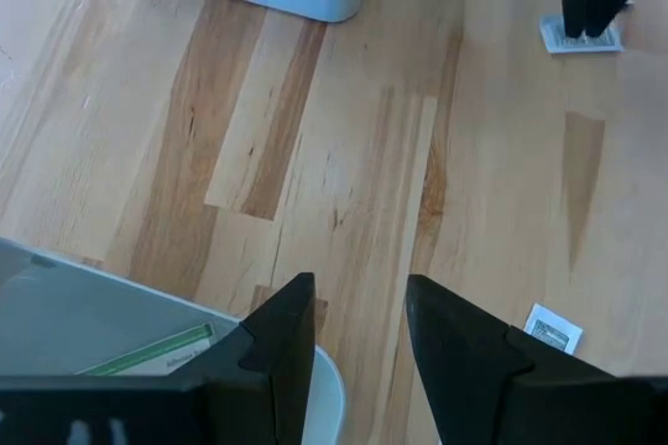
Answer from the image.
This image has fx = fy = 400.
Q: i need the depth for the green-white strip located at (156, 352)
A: 215 mm.
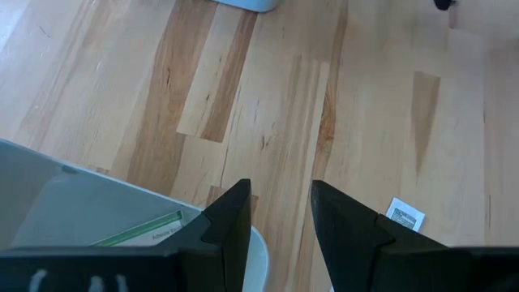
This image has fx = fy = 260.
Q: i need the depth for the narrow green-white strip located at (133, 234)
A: 214 mm.
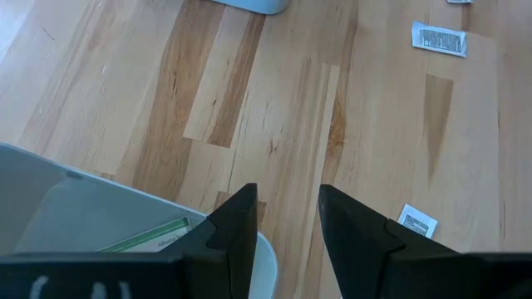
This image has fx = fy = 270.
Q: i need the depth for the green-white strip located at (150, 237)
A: 219 mm.
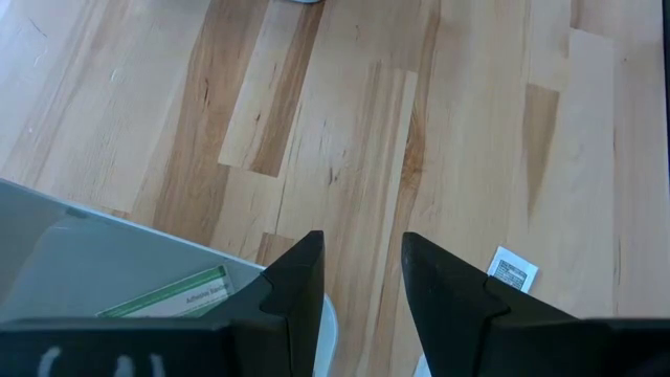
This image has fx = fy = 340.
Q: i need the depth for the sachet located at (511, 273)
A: 245 mm.
